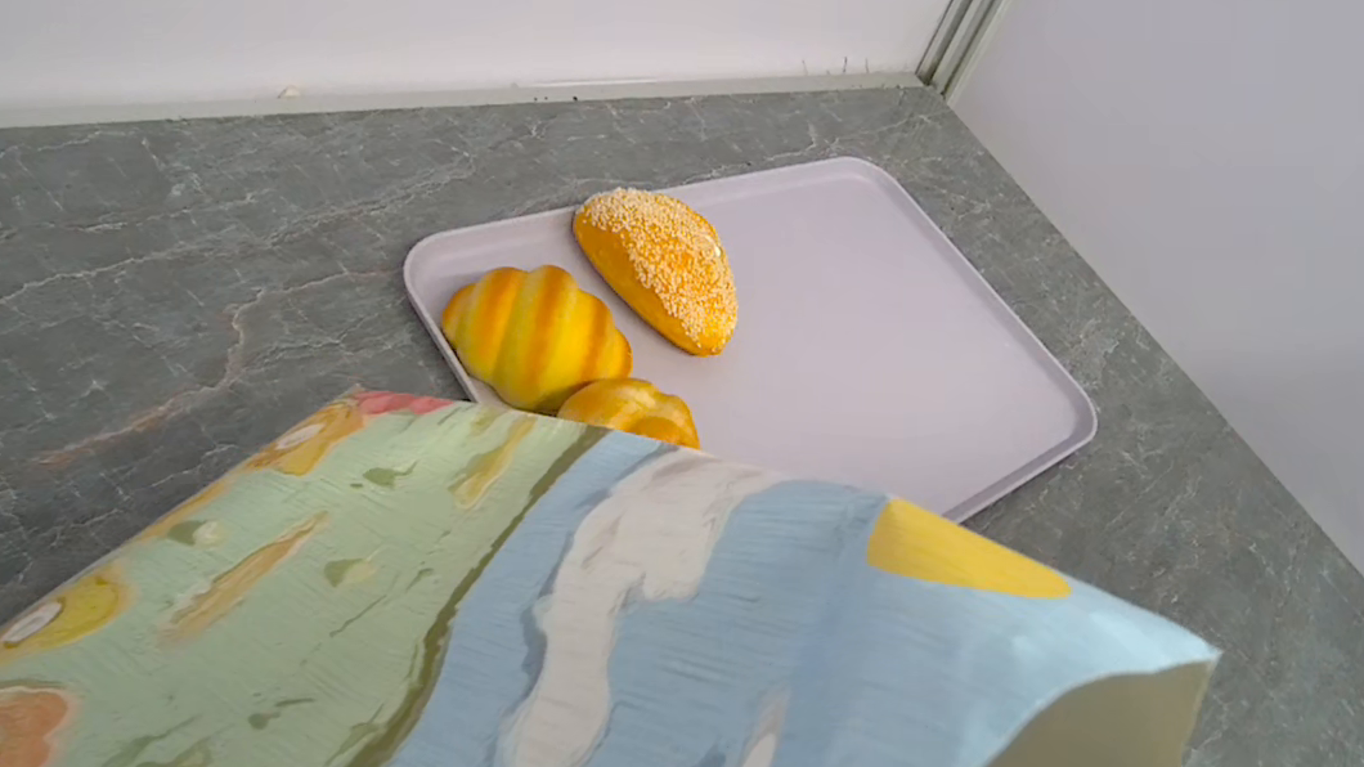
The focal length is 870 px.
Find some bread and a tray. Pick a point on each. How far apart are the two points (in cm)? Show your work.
Bread: at (649, 240), depth ≈ 47.6 cm
Tray: at (880, 378), depth ≈ 54.5 cm
Offset across the image ≈ 15.1 cm
Depth offset = 54.5 − 47.6 = 6.9 cm
Total distance = √(offset across the image² + depth offset²) = √(15.1² + 6.9²) = 16.6 cm
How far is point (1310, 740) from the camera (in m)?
0.510
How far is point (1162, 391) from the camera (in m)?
0.657
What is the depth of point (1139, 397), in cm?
64.0
